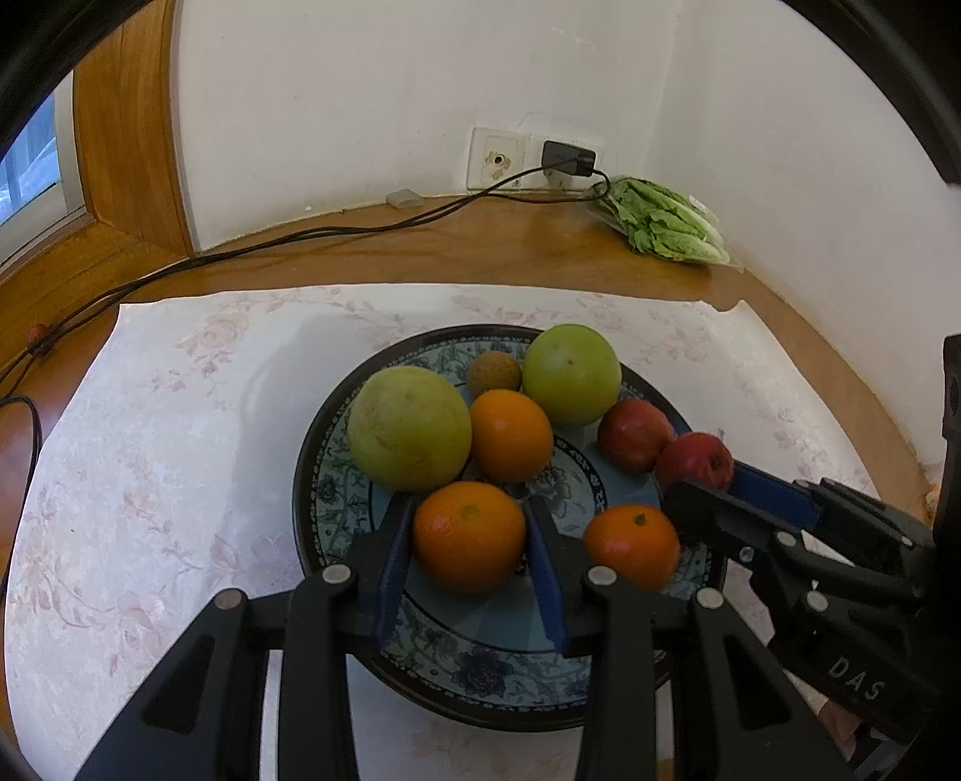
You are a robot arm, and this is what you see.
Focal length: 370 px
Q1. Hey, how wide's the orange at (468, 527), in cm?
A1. 3.2 centimetres.

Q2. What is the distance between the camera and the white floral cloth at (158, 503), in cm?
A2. 11.3 centimetres.

